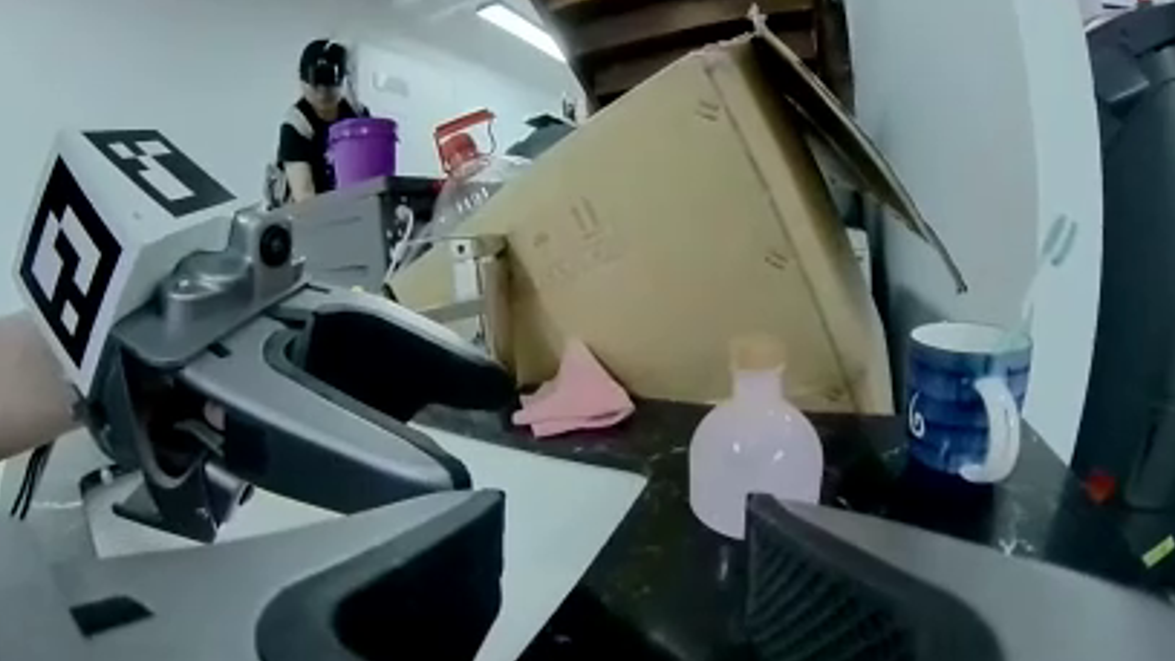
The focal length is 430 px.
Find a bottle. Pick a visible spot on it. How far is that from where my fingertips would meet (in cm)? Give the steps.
Where the fingertips would meet: pixel (598, 481), depth ~ 10.7 cm
Bottle: pixel (754, 443), depth ~ 21.6 cm
Ahead = object depth - fingertip depth = 21.6 - 10.7 = 10.9 cm
Right of the fingertips ~ 7.5 cm
Down from the fingertips ~ 3.5 cm
Total distance = sqrt(ahead**2 + right**2 + down**2) = sqrt(10.9**2 + 7.5**2 + 3.5**2) = 13.7 cm
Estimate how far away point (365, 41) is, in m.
2.32
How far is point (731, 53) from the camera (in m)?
0.29
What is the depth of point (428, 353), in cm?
19.3
